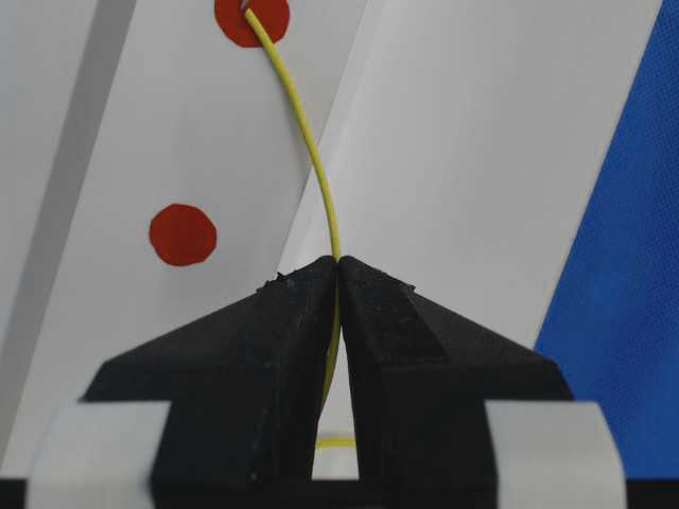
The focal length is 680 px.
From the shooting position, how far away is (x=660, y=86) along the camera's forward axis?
0.666 feet

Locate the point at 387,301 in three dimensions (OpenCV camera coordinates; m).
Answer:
(0.010, 0.009, 0.116)

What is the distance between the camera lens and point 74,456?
65 mm

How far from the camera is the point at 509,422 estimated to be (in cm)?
6.9

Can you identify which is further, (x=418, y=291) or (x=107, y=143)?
(x=418, y=291)

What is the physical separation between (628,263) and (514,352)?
146mm

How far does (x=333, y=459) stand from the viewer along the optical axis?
0.20 meters

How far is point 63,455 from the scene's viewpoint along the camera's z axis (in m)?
0.07

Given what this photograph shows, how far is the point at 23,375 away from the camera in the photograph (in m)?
0.19

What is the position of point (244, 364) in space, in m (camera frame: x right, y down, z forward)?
(-0.010, 0.013, 0.079)

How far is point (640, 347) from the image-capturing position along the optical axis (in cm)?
21.6

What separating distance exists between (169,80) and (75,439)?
0.376 ft

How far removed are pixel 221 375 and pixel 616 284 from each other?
0.565 feet

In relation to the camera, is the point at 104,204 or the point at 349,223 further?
the point at 349,223

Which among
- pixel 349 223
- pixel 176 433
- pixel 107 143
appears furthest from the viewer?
pixel 349 223

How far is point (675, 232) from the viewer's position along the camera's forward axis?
211mm

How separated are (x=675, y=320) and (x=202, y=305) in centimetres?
15.0
